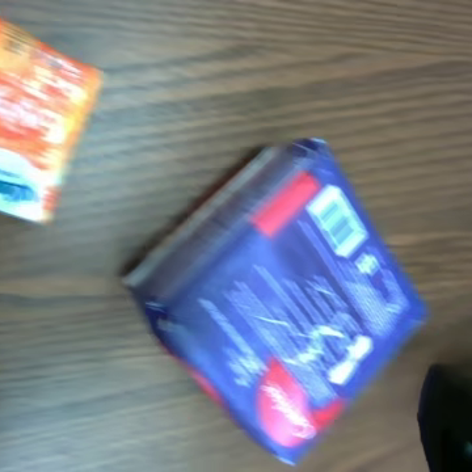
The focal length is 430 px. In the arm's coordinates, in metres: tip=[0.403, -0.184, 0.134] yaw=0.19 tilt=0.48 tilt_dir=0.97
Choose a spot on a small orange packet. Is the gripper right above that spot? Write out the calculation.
Small orange packet: at (22, 96)
Spot straight below the gripper: (94, 268)
Offset right in the image ≈ -0.032 m
Offset up in the image ≈ 0.081 m
Image right, in the arm's axes = (cos(yaw), sin(yaw)) = (cos(0.19), sin(0.19)) = (0.982, 0.189)
Image up, in the arm's axes = (-sin(yaw), cos(yaw)) = (-0.189, 0.982)
Move = offset right × image right + offset up × image up = -0.032 × (0.982, 0.189) + 0.081 × (-0.189, 0.982) = (-0.047, 0.073) m
New position = tip + move = (0.403, -0.184) + (-0.047, 0.073) = (0.356, -0.111) m
Length of the move = √((-0.047)² + 0.073²) = 0.087 m
Lined up (within 0.02 m)? 0.087 ≥ 0.02, so no
